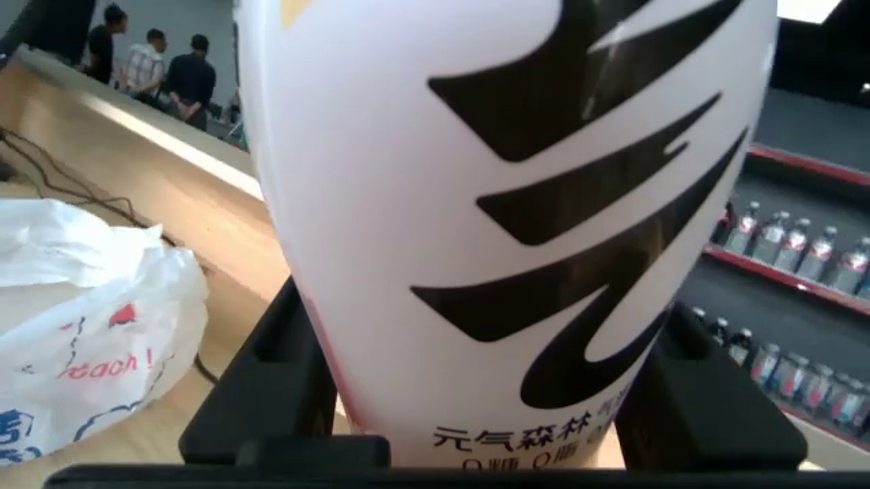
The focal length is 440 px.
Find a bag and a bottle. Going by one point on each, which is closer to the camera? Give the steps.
Bag: pixel (74, 280), depth ≈ 40.0 cm
Bottle: pixel (817, 257), depth ≈ 155.0 cm
Depths: 40.0 < 155.0
Closer to the camera: bag
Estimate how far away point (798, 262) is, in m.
1.590
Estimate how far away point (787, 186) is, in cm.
167.4
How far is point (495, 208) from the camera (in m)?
0.050
